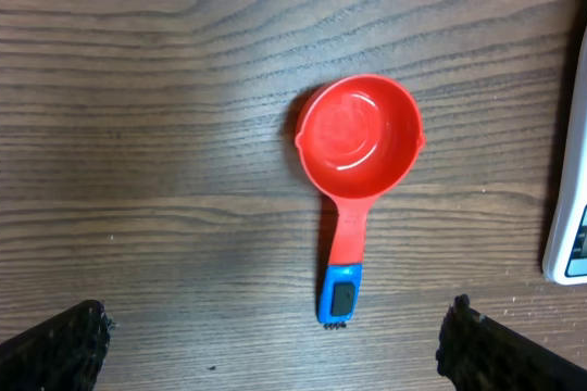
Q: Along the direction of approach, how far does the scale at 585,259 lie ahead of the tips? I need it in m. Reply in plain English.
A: The gripper's remaining advance to be level with the scale at 585,259 is 0.118 meters.
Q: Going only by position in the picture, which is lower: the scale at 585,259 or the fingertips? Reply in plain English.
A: In the picture, the fingertips appear lower than the scale at 585,259.
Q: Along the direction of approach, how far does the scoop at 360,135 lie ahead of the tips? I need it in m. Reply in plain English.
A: The gripper's remaining advance to be level with the scoop at 360,135 is 0.126 meters.
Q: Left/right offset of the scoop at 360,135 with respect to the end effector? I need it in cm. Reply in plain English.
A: The left-right offset of the scoop at 360,135 with respect to the end effector is 4.6 centimeters to the right.
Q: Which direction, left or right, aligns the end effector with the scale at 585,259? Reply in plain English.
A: In this image, the scale at 585,259 sits on the gripper's right.
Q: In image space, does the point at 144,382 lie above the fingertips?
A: No.
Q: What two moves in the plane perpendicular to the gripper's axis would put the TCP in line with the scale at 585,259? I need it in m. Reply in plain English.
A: Aligning the claw with the scale at 585,259 in the tool frame takes 0.201 meters to the right and 0.066 meters down.
